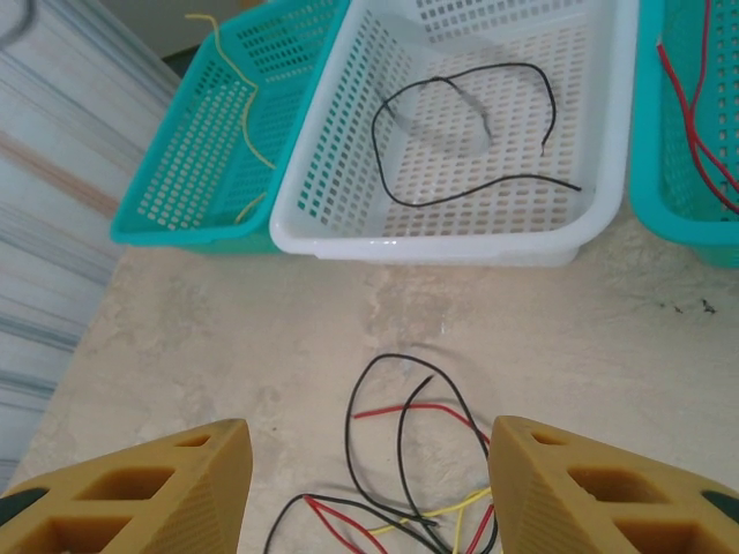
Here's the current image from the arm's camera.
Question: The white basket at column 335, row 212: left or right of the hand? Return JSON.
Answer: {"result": "left"}

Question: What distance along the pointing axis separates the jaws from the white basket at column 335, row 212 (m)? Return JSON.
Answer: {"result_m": 0.338}

